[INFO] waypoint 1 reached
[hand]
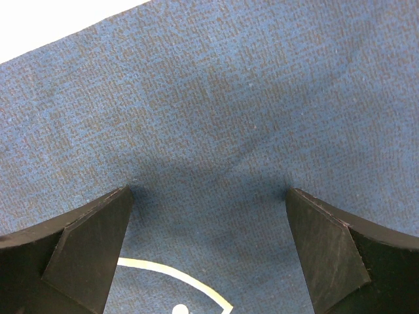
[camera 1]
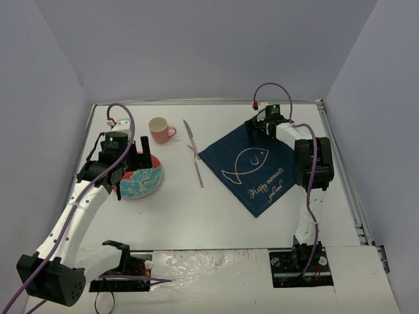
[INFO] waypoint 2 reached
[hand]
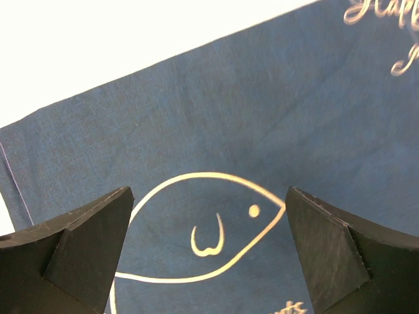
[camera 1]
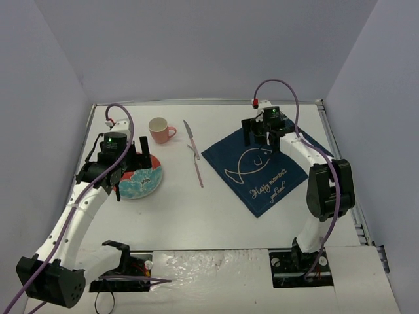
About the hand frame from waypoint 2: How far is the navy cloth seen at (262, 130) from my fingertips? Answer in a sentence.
The fingertips are 12.9cm from the navy cloth seen at (262, 130).
